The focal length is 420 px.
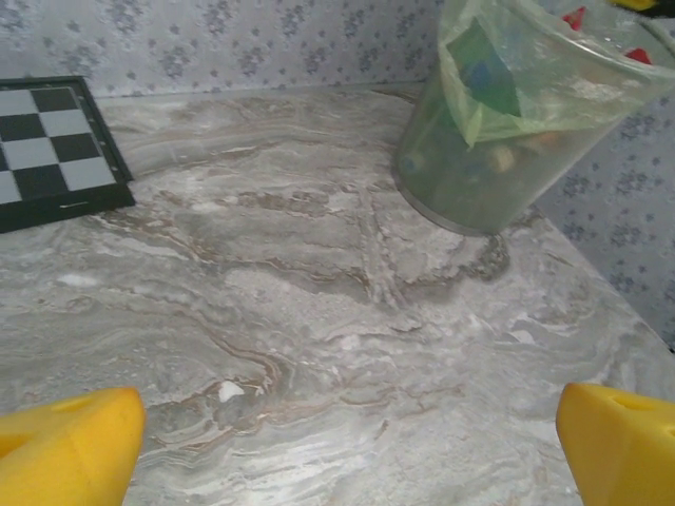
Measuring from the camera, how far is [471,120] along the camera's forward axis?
0.474 meters

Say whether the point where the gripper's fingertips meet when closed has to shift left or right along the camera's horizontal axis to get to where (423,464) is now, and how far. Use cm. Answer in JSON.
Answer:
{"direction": "right", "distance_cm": 7.5}

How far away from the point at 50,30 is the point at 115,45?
68 mm

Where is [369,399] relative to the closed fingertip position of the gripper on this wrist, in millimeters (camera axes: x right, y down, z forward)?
(26, 109, 317)

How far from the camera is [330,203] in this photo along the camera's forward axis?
0.554 metres

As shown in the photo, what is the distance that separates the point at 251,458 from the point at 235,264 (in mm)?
197

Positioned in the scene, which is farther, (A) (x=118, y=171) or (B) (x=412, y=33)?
(B) (x=412, y=33)

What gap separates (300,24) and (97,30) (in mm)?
280

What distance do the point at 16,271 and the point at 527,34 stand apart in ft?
1.710

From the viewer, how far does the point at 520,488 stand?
0.402 m

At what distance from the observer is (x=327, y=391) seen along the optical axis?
0.401 m

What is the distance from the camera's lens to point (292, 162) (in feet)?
1.898

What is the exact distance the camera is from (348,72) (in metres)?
0.757

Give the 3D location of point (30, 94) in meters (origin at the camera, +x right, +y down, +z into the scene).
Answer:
(-0.344, -0.176, 0.451)

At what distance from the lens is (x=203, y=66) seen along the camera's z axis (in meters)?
0.603

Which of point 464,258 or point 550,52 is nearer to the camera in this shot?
point 550,52

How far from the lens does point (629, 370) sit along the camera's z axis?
1.781 feet

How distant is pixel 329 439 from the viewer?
375 mm

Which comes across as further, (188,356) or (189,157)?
(189,157)

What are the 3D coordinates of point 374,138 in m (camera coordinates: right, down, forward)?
(0.053, -0.188, 0.676)

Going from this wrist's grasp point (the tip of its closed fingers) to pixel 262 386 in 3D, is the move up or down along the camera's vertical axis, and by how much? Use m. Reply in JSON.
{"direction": "down", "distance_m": 0.088}

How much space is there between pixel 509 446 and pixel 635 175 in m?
0.486

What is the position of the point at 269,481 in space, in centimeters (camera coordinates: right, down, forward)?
(-6.1, 18.9, 34.0)

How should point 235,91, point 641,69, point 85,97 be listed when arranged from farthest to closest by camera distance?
point 235,91 > point 85,97 > point 641,69

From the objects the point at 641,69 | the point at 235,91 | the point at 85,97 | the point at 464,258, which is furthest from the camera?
the point at 235,91

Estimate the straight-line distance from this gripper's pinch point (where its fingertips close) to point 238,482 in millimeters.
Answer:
296

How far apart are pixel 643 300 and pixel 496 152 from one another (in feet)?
1.385
